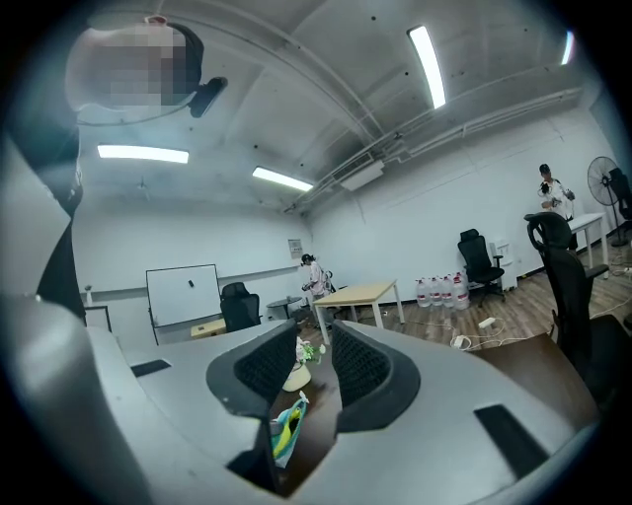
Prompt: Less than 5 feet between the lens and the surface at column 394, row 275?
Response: No.

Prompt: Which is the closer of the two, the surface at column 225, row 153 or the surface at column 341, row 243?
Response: surface at column 225, row 153

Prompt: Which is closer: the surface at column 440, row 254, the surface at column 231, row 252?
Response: surface at column 440, row 254

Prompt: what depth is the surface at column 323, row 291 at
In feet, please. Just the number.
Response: 10.1

